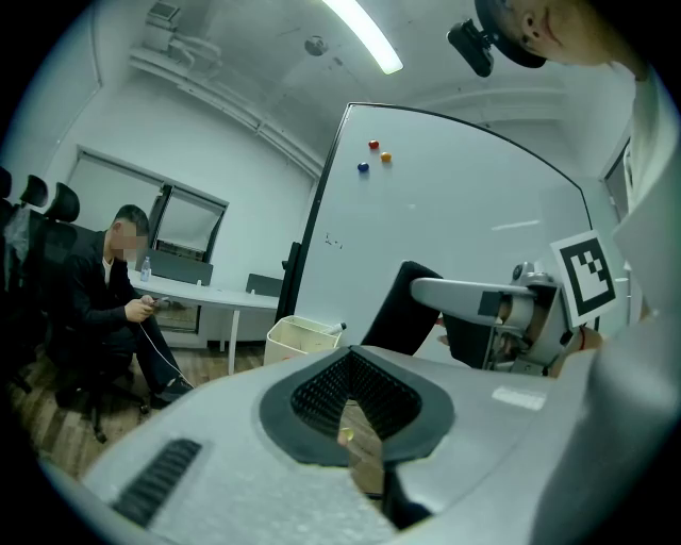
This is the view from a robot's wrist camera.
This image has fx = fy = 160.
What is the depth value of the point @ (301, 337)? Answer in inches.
11.6

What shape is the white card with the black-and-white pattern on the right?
Roughly square

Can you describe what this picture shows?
It is a wide-angle view of an office-like room with a whiteboard, a man sitting on a chair, a standing person at the upper right, and gripper hardware in the foreground.

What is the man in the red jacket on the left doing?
His jacket is dark, not red, and he is sitting with a small device in his hands.

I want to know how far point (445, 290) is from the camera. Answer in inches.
4.9

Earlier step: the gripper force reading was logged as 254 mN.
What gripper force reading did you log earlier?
The gripper force reading logged earlier was 254 mN.

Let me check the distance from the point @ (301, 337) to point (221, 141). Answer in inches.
99.1

